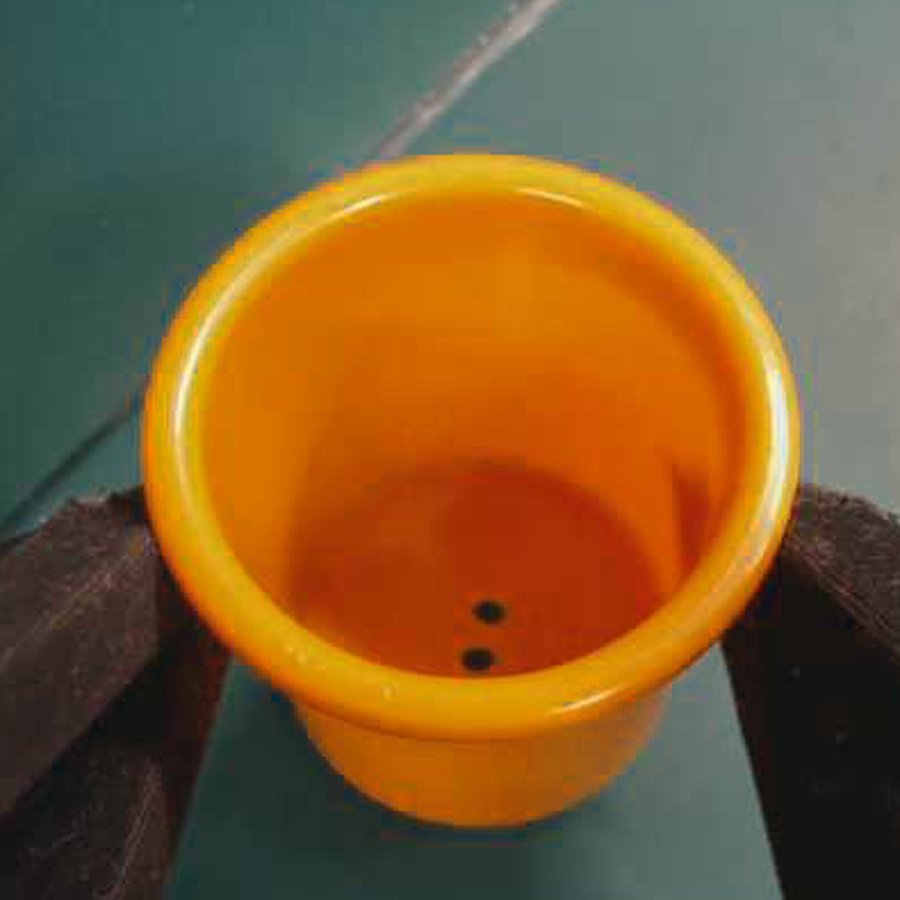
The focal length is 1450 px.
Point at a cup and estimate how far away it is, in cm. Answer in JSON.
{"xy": [472, 411], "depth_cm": 15.7}
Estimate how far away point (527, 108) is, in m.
0.213
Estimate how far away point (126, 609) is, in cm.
11.1
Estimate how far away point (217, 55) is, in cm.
21.9
